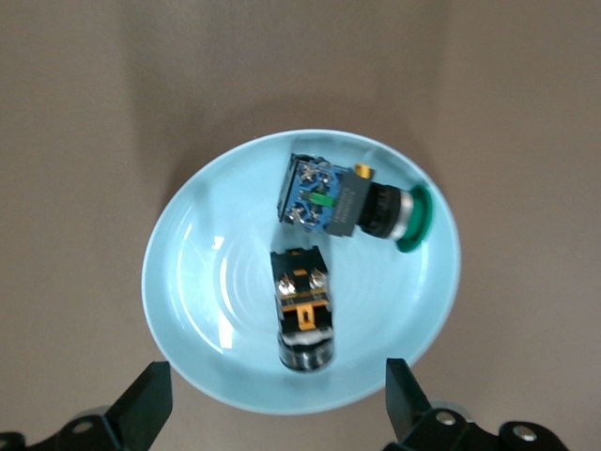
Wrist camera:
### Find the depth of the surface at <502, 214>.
0.235 metres.

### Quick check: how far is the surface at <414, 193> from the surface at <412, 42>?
0.079 metres.

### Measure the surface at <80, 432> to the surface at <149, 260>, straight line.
0.100 metres.

